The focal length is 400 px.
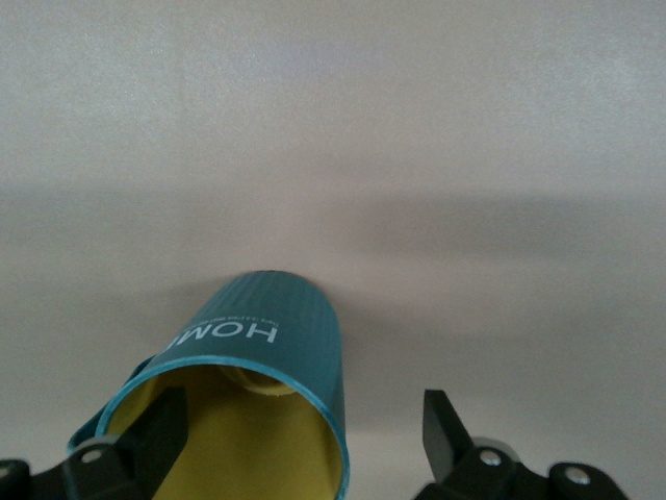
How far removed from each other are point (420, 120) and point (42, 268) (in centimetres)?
21.0

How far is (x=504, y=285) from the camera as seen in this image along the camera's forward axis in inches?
8.30

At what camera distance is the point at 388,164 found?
0.195 metres

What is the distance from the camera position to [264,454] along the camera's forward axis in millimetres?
182

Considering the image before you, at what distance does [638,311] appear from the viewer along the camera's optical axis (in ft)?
0.701

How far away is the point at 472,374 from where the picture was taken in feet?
0.737

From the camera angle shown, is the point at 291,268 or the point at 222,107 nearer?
the point at 222,107

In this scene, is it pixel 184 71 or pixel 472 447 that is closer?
pixel 472 447

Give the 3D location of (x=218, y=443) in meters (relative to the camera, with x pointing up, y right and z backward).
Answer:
(-0.087, -0.053, -0.182)

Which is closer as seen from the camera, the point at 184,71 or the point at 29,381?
the point at 184,71

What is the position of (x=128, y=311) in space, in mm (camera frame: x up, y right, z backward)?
(-33, -113, -218)

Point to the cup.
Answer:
(260, 332)

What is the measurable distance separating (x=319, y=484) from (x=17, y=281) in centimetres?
19.1

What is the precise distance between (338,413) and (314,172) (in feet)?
0.367

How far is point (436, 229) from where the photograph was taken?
8.01 inches

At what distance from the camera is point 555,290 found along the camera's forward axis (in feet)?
0.693

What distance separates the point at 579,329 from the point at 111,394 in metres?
0.266

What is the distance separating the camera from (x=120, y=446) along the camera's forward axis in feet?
0.368
